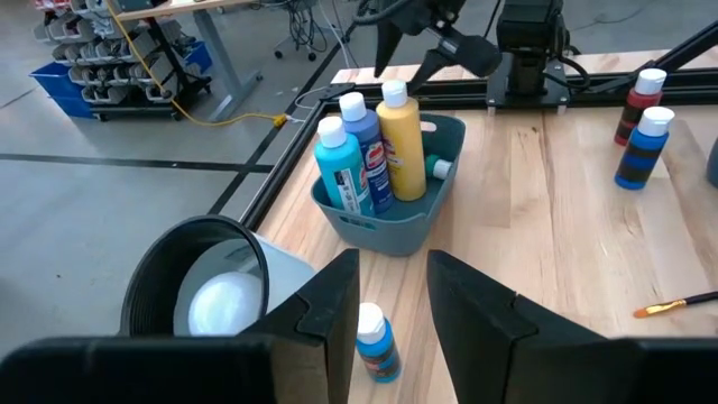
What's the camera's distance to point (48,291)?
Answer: 1.74m
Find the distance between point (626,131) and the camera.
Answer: 0.49m
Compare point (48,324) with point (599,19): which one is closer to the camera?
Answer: point (48,324)
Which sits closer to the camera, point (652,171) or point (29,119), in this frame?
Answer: point (652,171)
